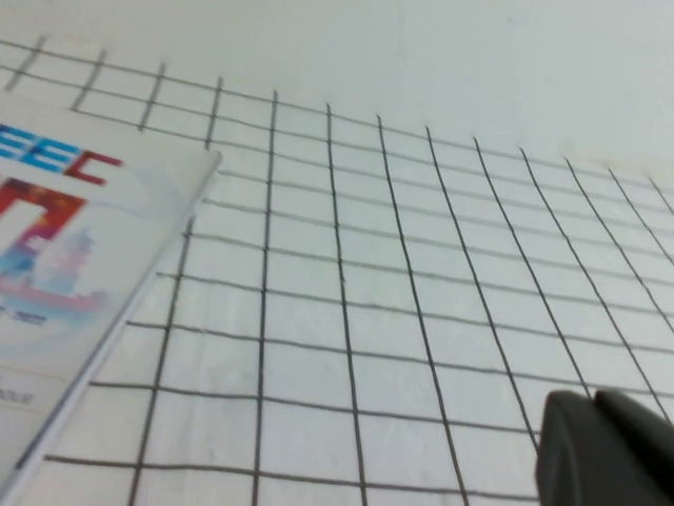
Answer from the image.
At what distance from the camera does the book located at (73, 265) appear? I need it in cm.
Estimated at 32.6 cm.
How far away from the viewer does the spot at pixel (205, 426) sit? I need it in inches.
It's 11.3 in away.
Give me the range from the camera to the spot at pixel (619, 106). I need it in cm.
Around 59.4 cm.
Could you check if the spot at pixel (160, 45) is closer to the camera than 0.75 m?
Yes.
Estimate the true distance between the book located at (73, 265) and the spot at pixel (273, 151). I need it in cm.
That's roughly 19.8 cm.
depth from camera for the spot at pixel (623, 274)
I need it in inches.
Close to 19.5 in.
